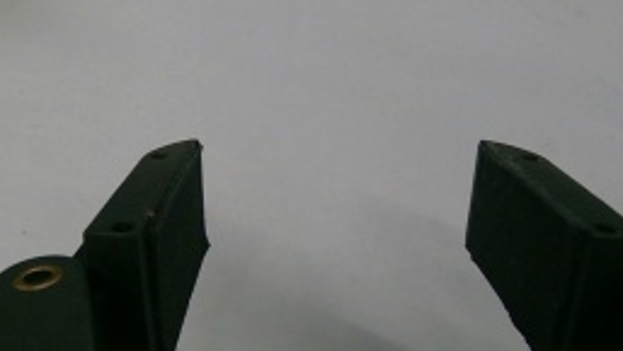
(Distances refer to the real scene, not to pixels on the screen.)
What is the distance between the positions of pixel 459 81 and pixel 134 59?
0.15 m

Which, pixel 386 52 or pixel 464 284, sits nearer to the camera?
pixel 464 284

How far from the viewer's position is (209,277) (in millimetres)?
166

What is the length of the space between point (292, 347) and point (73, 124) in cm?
12.7

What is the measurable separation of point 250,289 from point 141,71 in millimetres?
121

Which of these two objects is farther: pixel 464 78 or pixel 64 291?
pixel 464 78

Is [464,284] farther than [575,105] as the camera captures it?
No

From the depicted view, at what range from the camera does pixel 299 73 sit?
234mm

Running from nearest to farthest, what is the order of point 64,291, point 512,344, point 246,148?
point 64,291 < point 512,344 < point 246,148

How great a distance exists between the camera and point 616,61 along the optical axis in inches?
9.80

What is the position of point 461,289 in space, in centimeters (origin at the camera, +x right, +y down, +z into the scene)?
(4.7, 3.6, 16.7)

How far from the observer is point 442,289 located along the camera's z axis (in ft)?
0.55

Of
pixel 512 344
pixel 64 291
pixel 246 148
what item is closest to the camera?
pixel 64 291

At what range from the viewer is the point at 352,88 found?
0.752ft

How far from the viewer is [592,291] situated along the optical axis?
0.08m

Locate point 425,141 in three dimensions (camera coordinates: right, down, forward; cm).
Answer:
(4.5, -1.3, 20.9)

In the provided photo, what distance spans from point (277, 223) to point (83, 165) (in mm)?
78

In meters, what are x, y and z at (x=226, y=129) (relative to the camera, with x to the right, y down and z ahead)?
(-0.034, -0.019, 0.210)

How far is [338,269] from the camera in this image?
0.557ft

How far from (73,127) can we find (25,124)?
20 mm

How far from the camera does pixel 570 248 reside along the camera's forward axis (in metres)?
0.08

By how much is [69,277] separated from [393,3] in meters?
0.24

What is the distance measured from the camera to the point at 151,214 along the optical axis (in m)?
0.08
